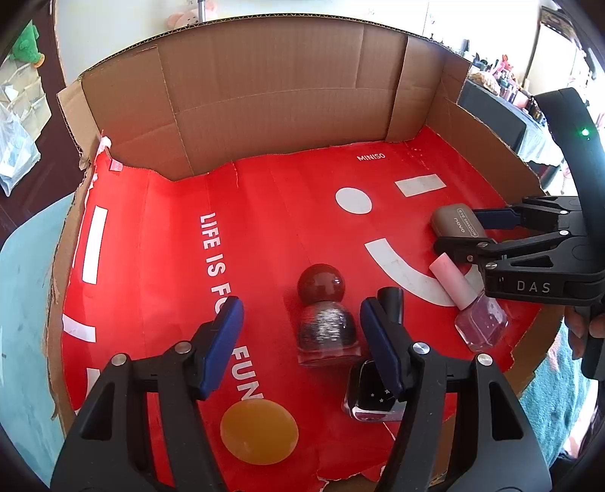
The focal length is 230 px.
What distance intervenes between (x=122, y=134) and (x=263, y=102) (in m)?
0.122

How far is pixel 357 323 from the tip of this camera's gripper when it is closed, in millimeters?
37

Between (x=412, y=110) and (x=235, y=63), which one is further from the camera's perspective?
(x=412, y=110)

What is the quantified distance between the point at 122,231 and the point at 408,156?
0.285 metres

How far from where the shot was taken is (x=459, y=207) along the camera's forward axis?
0.170 meters

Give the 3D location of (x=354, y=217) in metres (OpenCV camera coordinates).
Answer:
(0.041, -0.019, 0.177)

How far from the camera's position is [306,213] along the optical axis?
0.573ft

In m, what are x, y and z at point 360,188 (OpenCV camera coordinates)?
(0.053, -0.047, 0.199)

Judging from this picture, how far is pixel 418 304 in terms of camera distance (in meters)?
0.137

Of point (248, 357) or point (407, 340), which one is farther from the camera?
point (248, 357)

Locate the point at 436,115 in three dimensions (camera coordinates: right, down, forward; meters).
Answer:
(0.165, -0.153, 0.217)

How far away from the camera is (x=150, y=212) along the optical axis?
0.151 m

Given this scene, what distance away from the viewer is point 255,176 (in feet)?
0.624

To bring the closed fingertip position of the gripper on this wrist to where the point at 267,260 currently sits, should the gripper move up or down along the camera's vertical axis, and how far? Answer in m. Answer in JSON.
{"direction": "up", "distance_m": 0.022}

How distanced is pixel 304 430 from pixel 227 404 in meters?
0.044

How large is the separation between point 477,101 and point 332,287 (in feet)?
0.822

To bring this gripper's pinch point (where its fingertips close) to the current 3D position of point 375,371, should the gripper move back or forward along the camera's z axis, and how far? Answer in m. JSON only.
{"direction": "back", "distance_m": 0.034}

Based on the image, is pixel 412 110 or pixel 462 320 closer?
pixel 462 320

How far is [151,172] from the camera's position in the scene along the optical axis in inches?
6.64

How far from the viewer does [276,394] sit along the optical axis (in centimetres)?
10.5

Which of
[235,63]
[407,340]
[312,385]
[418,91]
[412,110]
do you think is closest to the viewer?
[407,340]

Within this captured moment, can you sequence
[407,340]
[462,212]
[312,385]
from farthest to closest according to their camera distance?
[462,212], [312,385], [407,340]

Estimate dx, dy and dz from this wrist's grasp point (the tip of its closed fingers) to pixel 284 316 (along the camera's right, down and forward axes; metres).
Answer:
(-0.009, 0.008, -0.001)

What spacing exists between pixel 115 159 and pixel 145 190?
0.045 m

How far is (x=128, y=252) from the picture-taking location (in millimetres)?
124

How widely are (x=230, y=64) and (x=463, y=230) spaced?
0.221 m

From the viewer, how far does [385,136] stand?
23.8 cm
